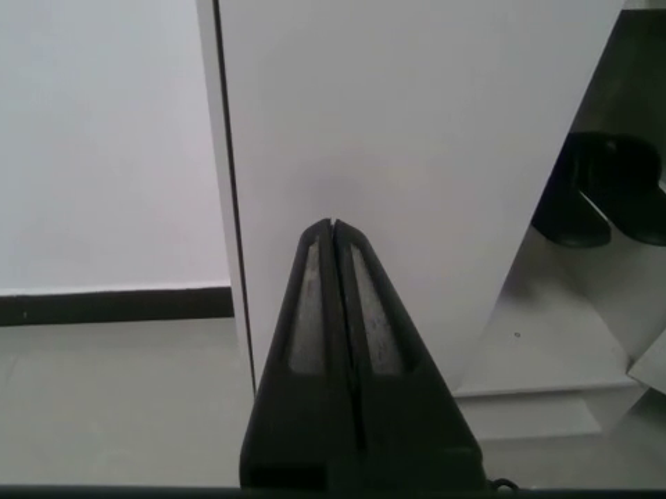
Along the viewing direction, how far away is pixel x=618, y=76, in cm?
It's roughly 59.9 centimeters from the lens.

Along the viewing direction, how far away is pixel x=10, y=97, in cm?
It's roughly 50.7 centimeters from the lens.

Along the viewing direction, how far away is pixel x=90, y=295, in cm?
It's roughly 71.4 centimeters from the lens.

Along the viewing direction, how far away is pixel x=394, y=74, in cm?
It's roughly 27.6 centimeters from the lens.

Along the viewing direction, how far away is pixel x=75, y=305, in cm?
It's roughly 72.1 centimeters from the lens.

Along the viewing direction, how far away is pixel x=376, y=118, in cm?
It's roughly 29.3 centimeters from the lens.

